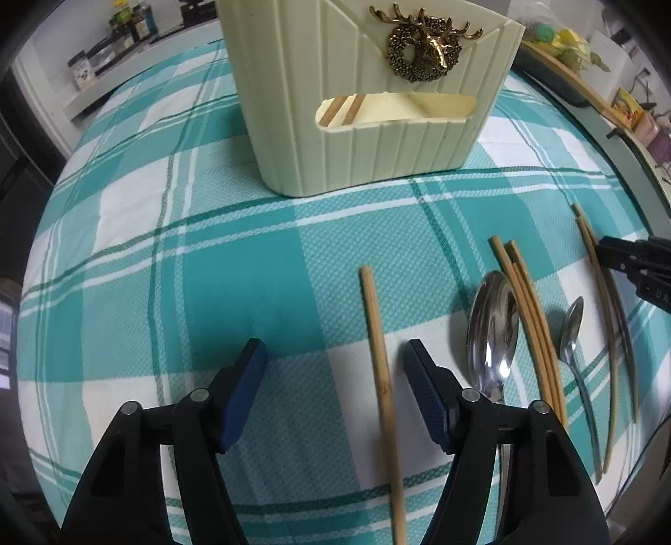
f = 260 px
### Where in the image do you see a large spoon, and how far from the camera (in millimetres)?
[493, 330], 98 mm

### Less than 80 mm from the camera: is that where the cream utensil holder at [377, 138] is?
no

